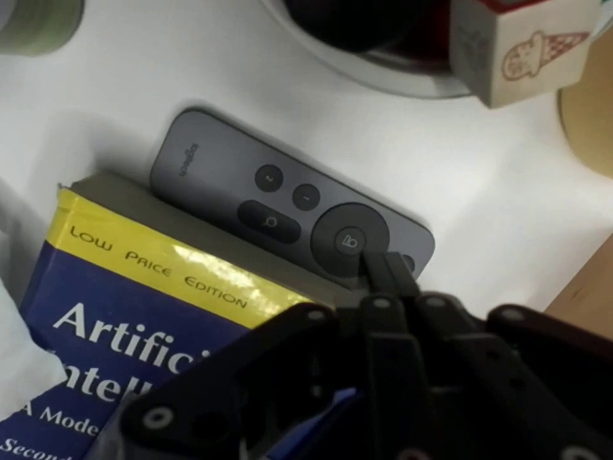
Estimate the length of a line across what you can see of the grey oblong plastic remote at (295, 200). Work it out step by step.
True size ≈ 4.5 cm
Edge pixels: (269, 251), (313, 168)
Size in the image = √((313 - 269)² + (251 - 168)²) = 94 px
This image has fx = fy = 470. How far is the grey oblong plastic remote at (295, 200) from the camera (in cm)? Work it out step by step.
Distance from the camera = focal length × true size / size in the image = 470 × 4.5 / 94 = 22.5 cm
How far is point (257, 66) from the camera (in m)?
0.208
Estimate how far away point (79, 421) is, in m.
0.211
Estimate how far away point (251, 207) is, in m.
0.222
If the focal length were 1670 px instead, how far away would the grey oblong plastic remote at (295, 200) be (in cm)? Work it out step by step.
Distance from the camera = focal length × true size / size in the image = 1670 × 4.5 / 94 = 79.9 cm
